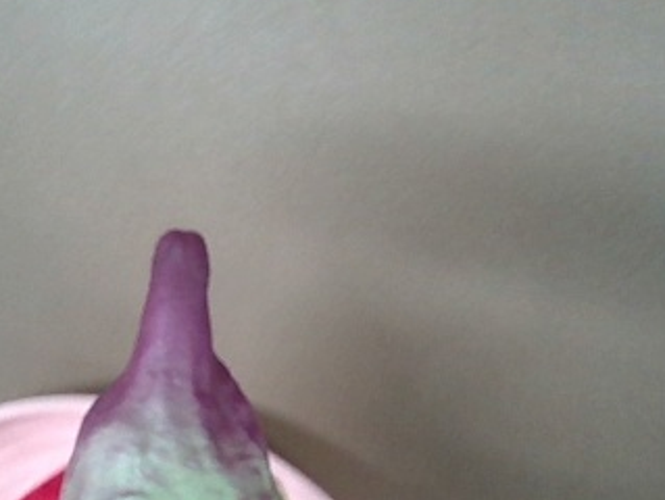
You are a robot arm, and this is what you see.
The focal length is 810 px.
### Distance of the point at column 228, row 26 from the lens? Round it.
The depth is 23 centimeters.

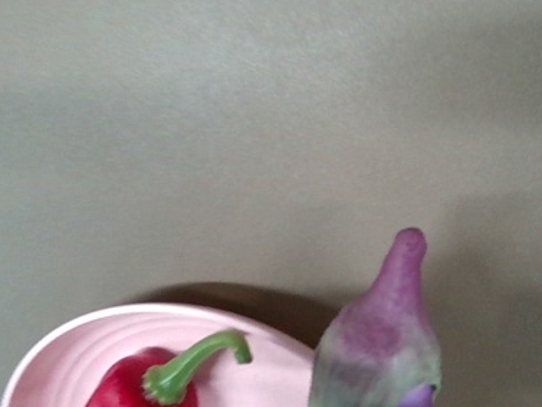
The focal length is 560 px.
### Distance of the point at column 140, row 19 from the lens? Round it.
The depth is 21 centimeters.

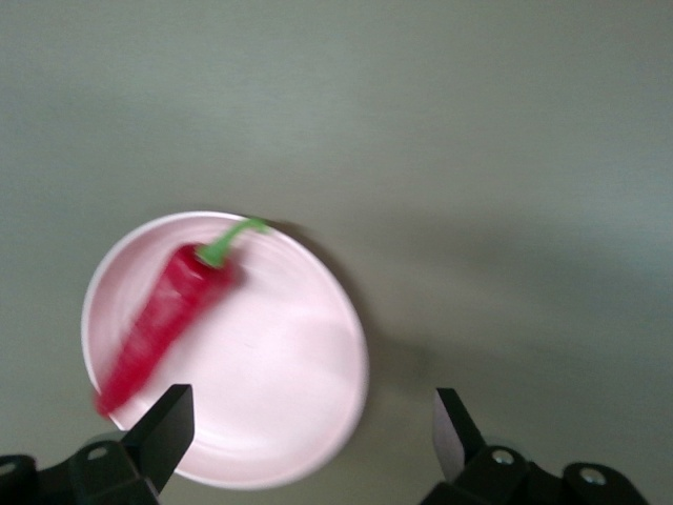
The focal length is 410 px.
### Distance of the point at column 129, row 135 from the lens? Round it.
The depth is 28 centimeters.

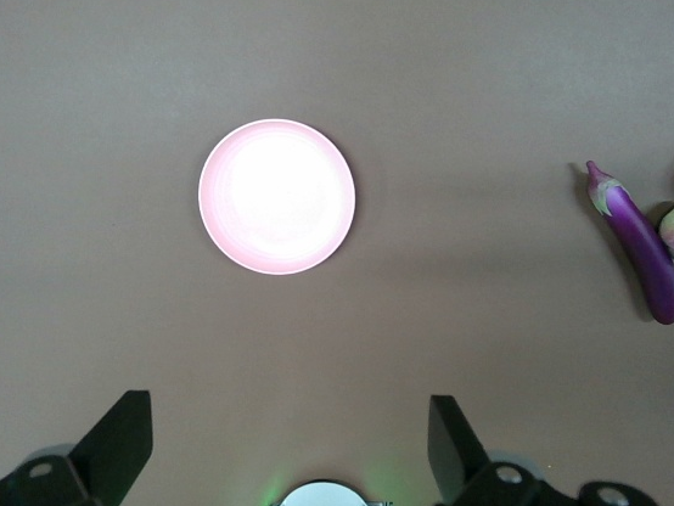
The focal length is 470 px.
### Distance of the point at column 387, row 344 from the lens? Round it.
The depth is 67 centimeters.

